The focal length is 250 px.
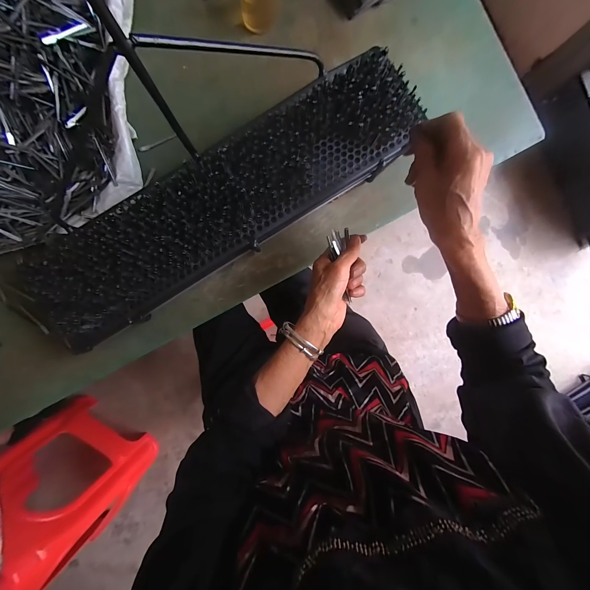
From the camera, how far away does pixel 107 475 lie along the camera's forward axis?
2.739ft

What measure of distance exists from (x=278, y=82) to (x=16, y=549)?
1175 millimetres

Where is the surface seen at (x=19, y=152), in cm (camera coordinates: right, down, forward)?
(-40.5, -20.9, 37.3)

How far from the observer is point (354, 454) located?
24.6 centimetres

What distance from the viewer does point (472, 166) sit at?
0.774ft

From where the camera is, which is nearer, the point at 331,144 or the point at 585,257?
the point at 331,144

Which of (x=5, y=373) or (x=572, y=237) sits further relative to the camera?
(x=572, y=237)

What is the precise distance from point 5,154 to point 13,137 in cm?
2.7

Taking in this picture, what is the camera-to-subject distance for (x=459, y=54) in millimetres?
431

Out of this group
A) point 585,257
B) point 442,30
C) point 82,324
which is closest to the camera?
point 82,324

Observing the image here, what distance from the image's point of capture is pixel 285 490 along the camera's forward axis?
9.95 inches

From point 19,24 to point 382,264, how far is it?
1057mm

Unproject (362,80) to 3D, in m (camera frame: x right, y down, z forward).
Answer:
(0.091, -0.291, 0.344)

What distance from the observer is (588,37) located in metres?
0.826

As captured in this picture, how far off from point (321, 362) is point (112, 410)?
101.8 centimetres

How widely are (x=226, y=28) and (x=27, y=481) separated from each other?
1482 millimetres

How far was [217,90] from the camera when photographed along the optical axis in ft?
1.414

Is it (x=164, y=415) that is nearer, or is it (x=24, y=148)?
(x=24, y=148)

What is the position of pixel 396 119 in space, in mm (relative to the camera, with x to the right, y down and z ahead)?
(138, -239, 345)

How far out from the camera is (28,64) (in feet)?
1.159

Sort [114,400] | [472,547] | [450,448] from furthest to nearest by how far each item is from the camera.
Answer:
[114,400], [450,448], [472,547]

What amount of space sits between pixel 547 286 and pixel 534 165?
528 mm

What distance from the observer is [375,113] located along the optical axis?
0.342 m
